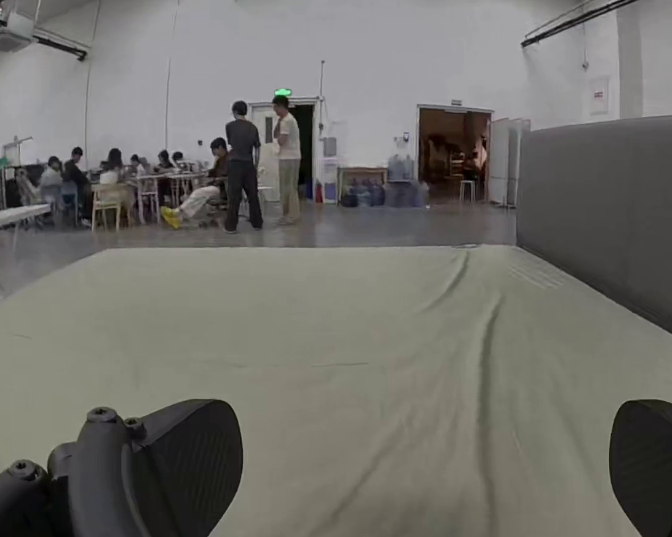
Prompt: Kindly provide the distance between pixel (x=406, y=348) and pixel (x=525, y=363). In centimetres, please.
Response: 22.9 cm

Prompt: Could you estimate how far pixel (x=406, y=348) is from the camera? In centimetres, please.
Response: 66.4 cm

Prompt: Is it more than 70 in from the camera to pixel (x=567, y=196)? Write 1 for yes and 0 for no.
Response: 0

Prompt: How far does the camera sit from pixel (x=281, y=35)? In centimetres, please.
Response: 619.6 cm

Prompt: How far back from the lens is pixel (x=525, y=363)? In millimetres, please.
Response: 555 mm

